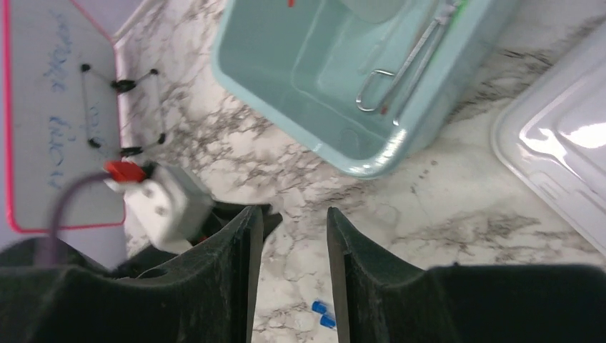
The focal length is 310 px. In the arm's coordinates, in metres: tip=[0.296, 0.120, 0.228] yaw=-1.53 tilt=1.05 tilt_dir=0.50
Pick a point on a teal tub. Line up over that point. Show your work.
Teal tub: pixel (297, 55)
Going straight down, the gripper lands at: (428, 194)
Error right in the image ≈ -0.129 m
Error up in the image ≈ 0.159 m
Image right, in the arm's axes = (cos(yaw), sin(yaw)) = (cos(-1.53), sin(-1.53)) = (0.041, -0.999)
Image up, in the arm's axes = (-sin(yaw), cos(yaw)) = (0.999, 0.041)
Move = error right * image right + error up * image up = -0.129 * (0.041, -0.999) + 0.159 * (0.999, 0.041) = (0.154, 0.135) m
New position = tip + move = (0.296, 0.120) + (0.154, 0.135) = (0.450, 0.255) m
Distance to move = sqrt(0.154^2 + 0.135^2) = 0.205 m
Lined up before the move (within 0.02 m)? 0.205 >= 0.02, so no
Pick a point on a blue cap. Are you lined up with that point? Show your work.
Blue cap: pixel (326, 321)
Going straight down, the gripper lands at: (428, 194)
Error right in the image ≈ -0.125 m
Error up in the image ≈ -0.163 m
Image right, in the arm's axes = (cos(yaw), sin(yaw)) = (cos(-1.53), sin(-1.53)) = (0.041, -0.999)
Image up, in the arm's axes = (-sin(yaw), cos(yaw)) = (0.999, 0.041)
Move = error right * image right + error up * image up = -0.125 * (0.041, -0.999) + (-0.163) * (0.999, 0.041) = (-0.168, 0.118) m
New position = tip + move = (0.296, 0.120) + (-0.168, 0.118) = (0.128, 0.238) m
Distance to move = sqrt((-0.168)^2 + 0.118^2) = 0.205 m
Lined up (within 0.02 m)? 0.205 >= 0.02, so no
